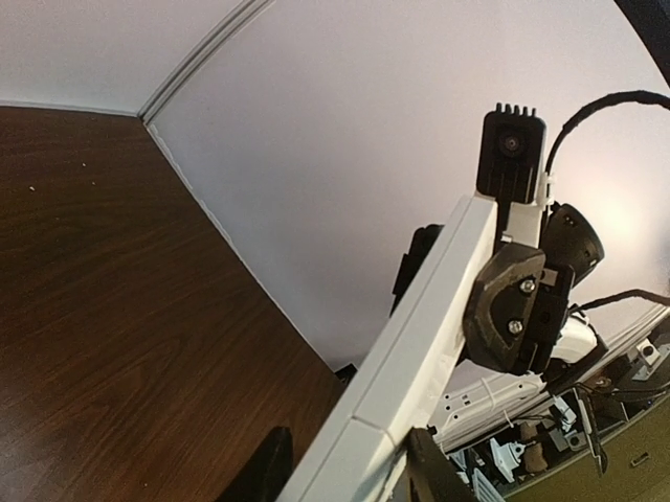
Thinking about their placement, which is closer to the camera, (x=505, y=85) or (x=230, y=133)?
(x=505, y=85)

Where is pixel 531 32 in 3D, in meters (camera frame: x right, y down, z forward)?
(0.360, -0.439, 0.513)

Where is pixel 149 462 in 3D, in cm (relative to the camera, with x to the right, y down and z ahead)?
(-18.5, 19.2, 26.3)

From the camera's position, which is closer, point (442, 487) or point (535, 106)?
point (442, 487)

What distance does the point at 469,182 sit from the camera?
1.979ft

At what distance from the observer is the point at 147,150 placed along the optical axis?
569mm

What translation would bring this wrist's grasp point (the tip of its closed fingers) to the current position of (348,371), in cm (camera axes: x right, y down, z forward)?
(0.8, 18.1, 63.0)

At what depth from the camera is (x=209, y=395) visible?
1.266 feet

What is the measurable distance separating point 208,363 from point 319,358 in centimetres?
27.6

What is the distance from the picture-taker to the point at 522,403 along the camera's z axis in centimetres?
67.0

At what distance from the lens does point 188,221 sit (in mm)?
565

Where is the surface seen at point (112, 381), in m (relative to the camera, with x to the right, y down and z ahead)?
(-0.230, 0.119, 0.285)

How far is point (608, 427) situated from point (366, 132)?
3.316 metres

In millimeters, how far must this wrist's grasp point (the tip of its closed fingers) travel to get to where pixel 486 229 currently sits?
85

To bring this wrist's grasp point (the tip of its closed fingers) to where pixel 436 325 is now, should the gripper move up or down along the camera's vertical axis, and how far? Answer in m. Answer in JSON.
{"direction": "up", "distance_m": 0.036}

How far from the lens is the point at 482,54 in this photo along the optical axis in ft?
1.781

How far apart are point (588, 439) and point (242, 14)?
109.8 centimetres

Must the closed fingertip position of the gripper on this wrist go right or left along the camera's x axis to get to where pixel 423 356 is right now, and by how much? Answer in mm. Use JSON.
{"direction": "right", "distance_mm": 19}

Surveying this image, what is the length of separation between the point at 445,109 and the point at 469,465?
3.370 feet

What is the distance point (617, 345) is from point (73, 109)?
3.787ft

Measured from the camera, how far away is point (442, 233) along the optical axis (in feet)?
0.380

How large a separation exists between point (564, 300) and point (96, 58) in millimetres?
669

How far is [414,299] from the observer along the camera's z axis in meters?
0.097

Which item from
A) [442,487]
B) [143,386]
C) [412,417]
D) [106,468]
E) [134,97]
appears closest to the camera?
[442,487]

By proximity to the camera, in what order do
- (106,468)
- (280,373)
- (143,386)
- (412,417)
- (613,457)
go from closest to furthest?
(412,417) → (106,468) → (143,386) → (280,373) → (613,457)

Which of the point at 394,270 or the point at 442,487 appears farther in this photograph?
the point at 394,270

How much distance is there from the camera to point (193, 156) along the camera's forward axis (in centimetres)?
66.7
